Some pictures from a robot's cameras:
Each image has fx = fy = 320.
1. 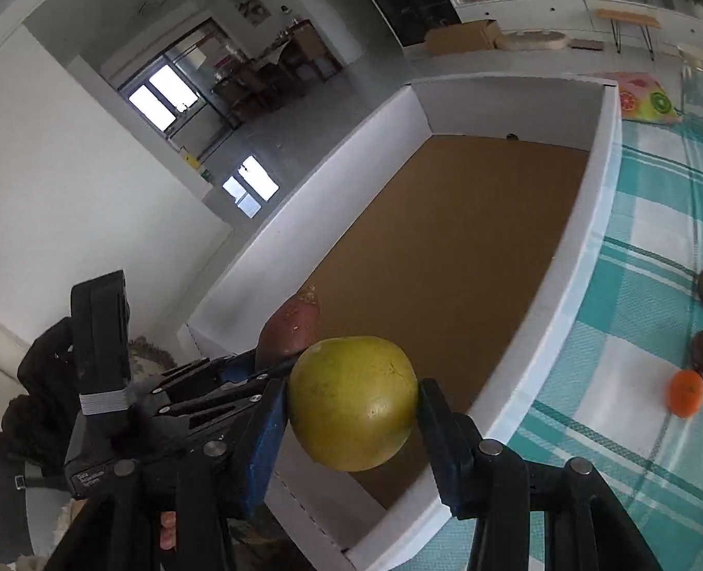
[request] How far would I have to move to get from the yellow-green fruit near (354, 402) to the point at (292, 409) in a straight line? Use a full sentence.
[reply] The straight-line distance between the yellow-green fruit near (354, 402) and the point at (292, 409) is 2.3 cm.
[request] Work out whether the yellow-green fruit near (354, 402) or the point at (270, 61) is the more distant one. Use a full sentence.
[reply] Comparing the yellow-green fruit near (354, 402) with the point at (270, 61), the object at greater depth is the point at (270, 61).
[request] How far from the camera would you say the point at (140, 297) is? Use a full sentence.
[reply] The scene depth at the point at (140, 297) is 177.3 cm.
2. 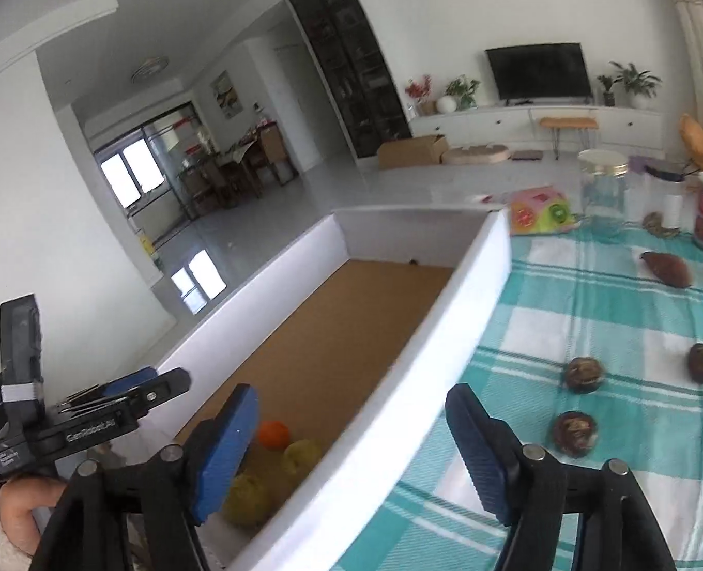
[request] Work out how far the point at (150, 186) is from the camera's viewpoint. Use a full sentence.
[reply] The distance from the camera to the point at (150, 186) is 429.8 cm.
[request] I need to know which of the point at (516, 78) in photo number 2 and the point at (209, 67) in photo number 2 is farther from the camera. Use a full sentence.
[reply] Of the point at (516, 78) in photo number 2 and the point at (209, 67) in photo number 2, the one with the larger depth is the point at (209, 67) in photo number 2.
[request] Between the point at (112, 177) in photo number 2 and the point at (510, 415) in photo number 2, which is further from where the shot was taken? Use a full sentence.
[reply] Of the pair the point at (510, 415) in photo number 2 and the point at (112, 177) in photo number 2, the one farther out is the point at (112, 177) in photo number 2.
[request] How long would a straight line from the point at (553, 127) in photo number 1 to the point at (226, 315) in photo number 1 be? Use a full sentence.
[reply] The straight-line distance between the point at (553, 127) in photo number 1 and the point at (226, 315) in photo number 1 is 43.3 cm.
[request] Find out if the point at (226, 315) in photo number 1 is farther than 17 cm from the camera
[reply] yep
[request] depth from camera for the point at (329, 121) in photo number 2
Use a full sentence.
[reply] The point at (329, 121) in photo number 2 is at a depth of 419.5 cm.
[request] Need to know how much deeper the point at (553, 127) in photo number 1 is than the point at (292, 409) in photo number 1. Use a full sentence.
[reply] From the viewpoint, the point at (553, 127) in photo number 1 is farther than the point at (292, 409) in photo number 1 by approximately 17.8 cm.
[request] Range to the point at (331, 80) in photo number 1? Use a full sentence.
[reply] The distance from the camera to the point at (331, 80) in photo number 1 is 345.3 cm.
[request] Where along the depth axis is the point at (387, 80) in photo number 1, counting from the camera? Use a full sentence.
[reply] From the lens, the point at (387, 80) in photo number 1 is about 239.2 cm away.
